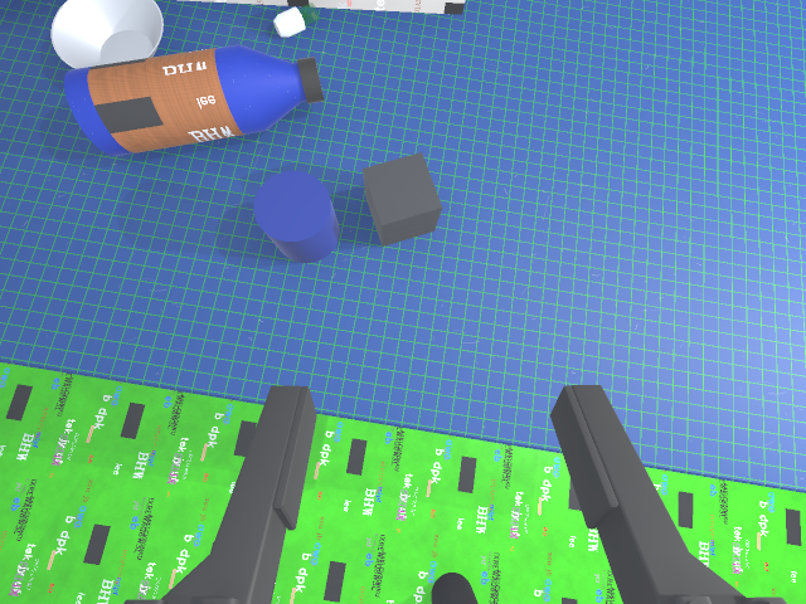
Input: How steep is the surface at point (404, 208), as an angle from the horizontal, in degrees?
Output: 0
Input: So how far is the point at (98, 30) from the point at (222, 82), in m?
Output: 0.15
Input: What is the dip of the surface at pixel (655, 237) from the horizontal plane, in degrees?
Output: 0
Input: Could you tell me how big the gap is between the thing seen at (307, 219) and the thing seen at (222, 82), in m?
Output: 0.06
